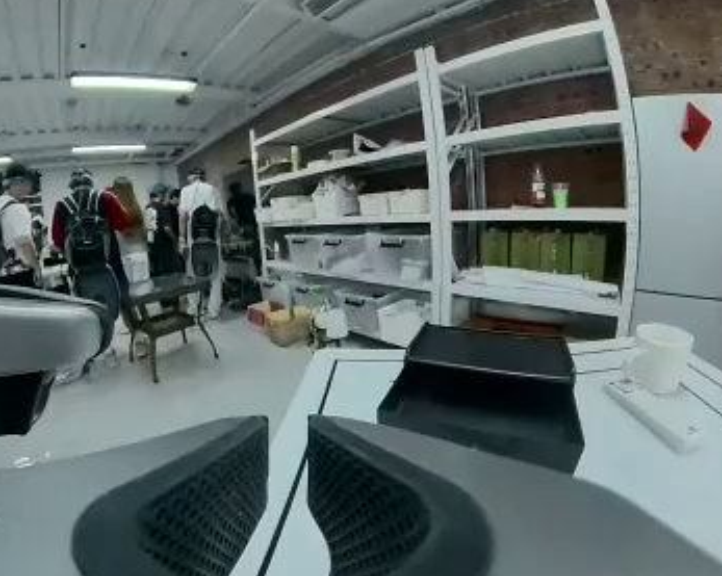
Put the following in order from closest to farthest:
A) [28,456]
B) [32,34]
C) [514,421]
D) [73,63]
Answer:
[514,421]
[28,456]
[32,34]
[73,63]

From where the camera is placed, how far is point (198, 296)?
3241mm

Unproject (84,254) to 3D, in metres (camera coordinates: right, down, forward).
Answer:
(-2.073, -0.220, 1.782)

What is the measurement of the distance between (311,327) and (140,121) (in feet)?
15.429

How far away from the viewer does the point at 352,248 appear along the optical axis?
2419 mm

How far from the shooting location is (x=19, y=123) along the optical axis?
2512mm

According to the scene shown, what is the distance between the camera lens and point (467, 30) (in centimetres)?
205.3

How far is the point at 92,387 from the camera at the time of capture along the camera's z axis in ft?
5.826

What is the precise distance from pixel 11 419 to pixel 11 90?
4555 millimetres

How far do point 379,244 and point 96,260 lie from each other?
2.162m

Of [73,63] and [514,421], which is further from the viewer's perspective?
[73,63]

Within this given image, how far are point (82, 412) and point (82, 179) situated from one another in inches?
72.48

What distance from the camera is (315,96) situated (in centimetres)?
321.4

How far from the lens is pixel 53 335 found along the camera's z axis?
8.7 cm

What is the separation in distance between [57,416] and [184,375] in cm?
98.0

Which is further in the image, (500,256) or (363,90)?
(363,90)

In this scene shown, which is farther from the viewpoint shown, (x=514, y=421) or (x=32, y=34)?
(x=32, y=34)

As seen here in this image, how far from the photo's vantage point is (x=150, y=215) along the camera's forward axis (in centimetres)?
329.2

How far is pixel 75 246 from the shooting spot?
5.696 feet

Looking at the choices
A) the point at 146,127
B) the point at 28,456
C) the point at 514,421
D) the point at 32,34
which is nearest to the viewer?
the point at 514,421

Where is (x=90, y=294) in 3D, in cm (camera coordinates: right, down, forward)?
(-198.6, 8.9, 178.9)

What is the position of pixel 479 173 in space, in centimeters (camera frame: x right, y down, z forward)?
(92.7, -84.5, 231.2)

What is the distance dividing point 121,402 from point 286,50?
3863mm
